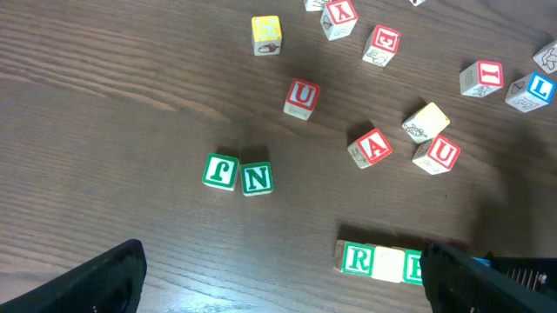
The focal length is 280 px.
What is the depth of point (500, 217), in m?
0.319
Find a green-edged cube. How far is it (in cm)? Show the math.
Location: (412, 269)
Edge pixels: (412, 250), (412, 283)
Span in the image = 283 − 250 = 33 px
Physical span ≈ 3.1 cm
Depth = focal length × physical span ÷ span in the image = 280 × 3.1 ÷ 33 = 26.3 cm
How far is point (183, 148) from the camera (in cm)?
30.4
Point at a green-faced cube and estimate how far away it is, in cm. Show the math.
Location: (221, 166)
Edge pixels: (217, 187), (224, 155)
Span in the image = √((224 − 217)² + (187 − 155)²) = 33 px
Physical span ≈ 3.1 cm
Depth = focal length × physical span ÷ span in the image = 280 × 3.1 ÷ 33 = 26.3 cm
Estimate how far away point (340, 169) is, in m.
0.314
